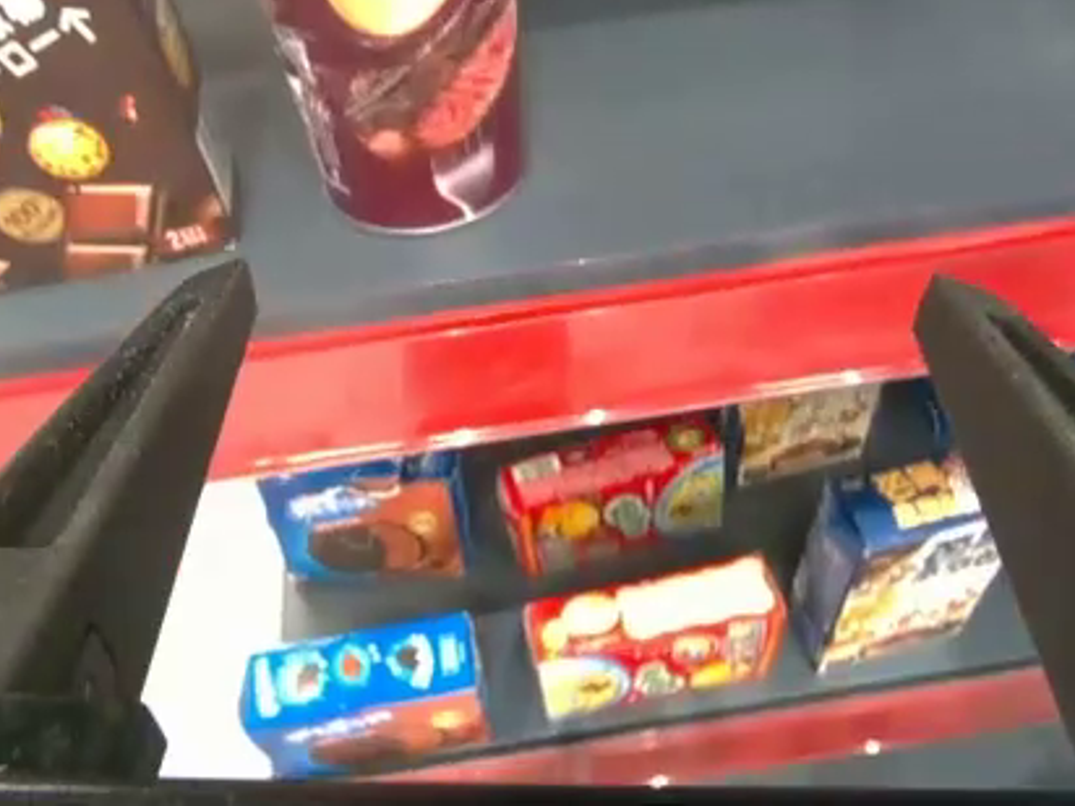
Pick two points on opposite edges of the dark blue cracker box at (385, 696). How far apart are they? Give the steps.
Physical size ≈ 13.6 cm
Edges: (244, 723), (477, 679)
Size in the image = √((477 - 244)² + (723 - 679)²) = 237 px
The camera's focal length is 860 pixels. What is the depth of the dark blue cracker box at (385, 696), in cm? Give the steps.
Distance from the camera = focal length × physical size / size in the image = 860 × 13.6 / 237 = 49.4 cm
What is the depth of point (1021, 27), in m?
0.31
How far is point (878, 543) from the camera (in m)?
0.46
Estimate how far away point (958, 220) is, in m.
0.25
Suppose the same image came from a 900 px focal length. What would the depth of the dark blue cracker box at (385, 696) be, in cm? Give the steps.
Distance from the camera = focal length × physical size / size in the image = 900 × 13.6 / 237 = 51.6 cm
